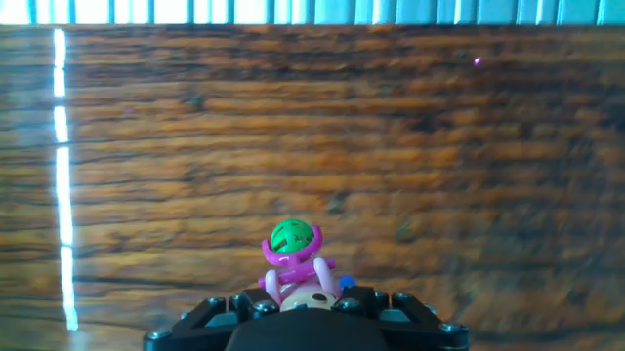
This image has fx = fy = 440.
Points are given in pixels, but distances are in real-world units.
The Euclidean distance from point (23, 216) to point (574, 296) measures five hundred ninety-four millimetres.
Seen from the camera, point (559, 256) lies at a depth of four hundred sixty-seven millimetres.
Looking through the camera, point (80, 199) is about four hundred sixty-nine millimetres away.
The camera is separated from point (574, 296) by four hundred seventy-two millimetres.
